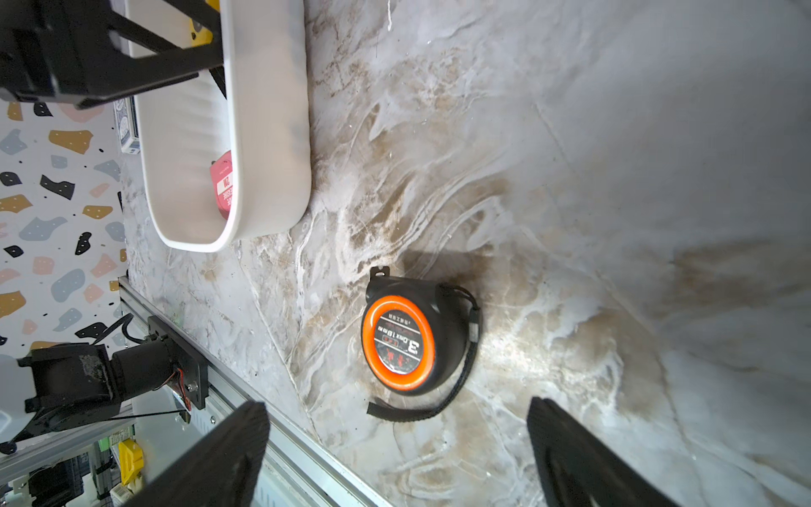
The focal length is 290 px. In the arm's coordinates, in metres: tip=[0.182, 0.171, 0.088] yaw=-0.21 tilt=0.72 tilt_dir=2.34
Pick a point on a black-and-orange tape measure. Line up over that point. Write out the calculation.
Black-and-orange tape measure: pixel (408, 342)
Spot straight below the gripper: (477, 345)
Error right in the picture ≈ -0.024 m
Error up in the picture ≈ 0.005 m
Picture right, in the arm's axes = (cos(yaw), sin(yaw)) = (cos(-0.21), sin(-0.21)) = (0.978, -0.208)
Picture up, in the arm's axes = (-sin(yaw), cos(yaw)) = (0.208, 0.978)
Move = error right × picture right + error up × picture up = -0.024 × (0.978, -0.208) + 0.005 × (0.208, 0.978) = (-0.022, 0.010) m
Goal = tip + move = (0.182, 0.171) + (-0.022, 0.010) = (0.160, 0.181) m
Distance to move = √((-0.022)² + 0.010²) = 0.024 m
Lined up before the move (within 0.02 m)? 0.024 ≥ 0.02, so no
